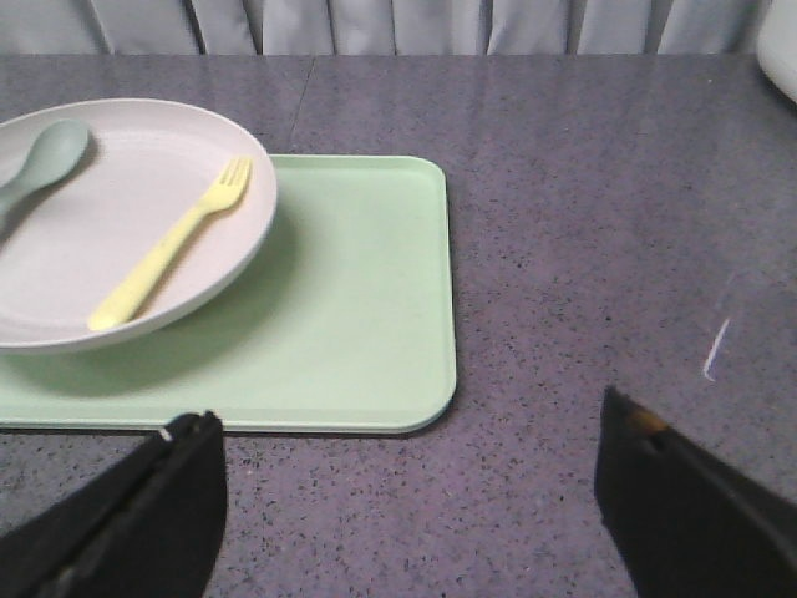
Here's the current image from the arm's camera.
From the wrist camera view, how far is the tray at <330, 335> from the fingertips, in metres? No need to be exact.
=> 0.26 m.
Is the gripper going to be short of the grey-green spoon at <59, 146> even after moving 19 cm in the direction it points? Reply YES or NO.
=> YES.
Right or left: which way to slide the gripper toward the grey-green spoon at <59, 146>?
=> Left.
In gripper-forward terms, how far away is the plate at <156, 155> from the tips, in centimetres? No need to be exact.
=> 38 cm.
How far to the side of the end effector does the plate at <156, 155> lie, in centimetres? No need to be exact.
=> 19 cm to the left.
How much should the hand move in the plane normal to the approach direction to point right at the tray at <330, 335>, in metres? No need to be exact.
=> 0.04 m to the left, 0.09 m down.
